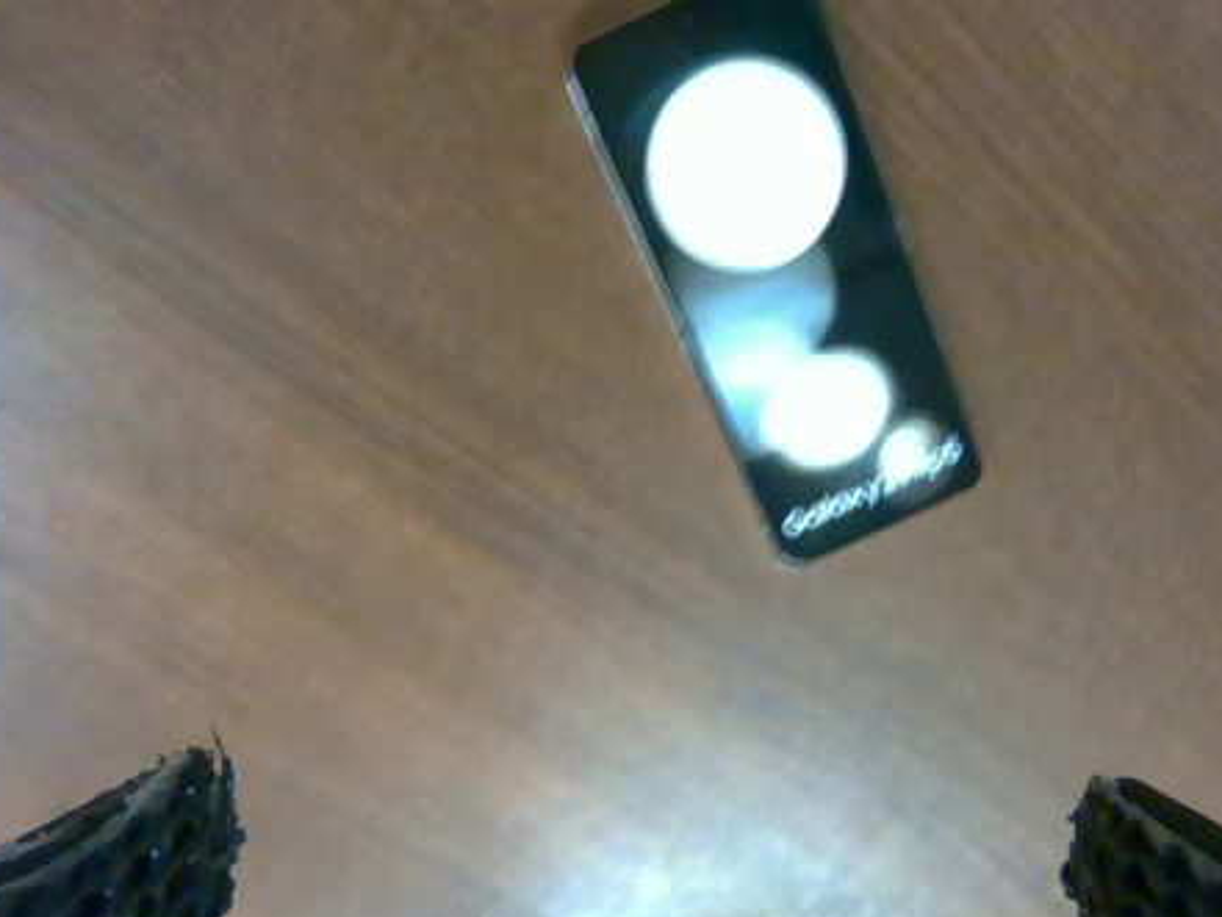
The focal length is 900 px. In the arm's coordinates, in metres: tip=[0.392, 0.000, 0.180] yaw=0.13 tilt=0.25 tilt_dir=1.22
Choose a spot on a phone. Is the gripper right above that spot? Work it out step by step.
Phone: pixel (710, 87)
Going straight down, the gripper lands at: (600, 465)
Offset right in the picture ≈ 0.031 m
Offset up in the picture ≈ 0.107 m
Picture right, in the arm's axes = (cos(yaw), sin(yaw)) = (cos(0.13), sin(0.13)) = (0.992, 0.130)
Picture up, in the arm's axes = (-sin(yaw), cos(yaw)) = (-0.130, 0.992)
Move = offset right × picture right + offset up × picture up = 0.031 × (0.992, 0.130) + 0.107 × (-0.130, 0.992) = (0.017, 0.110) m
Goal = tip + move = (0.392, 0.000) + (0.017, 0.110) = (0.409, 0.110) m
Length of the move = √(0.017² + 0.110²) = 0.111 m
Lined up (within 0.02 m)? 0.111 ≥ 0.02, so no
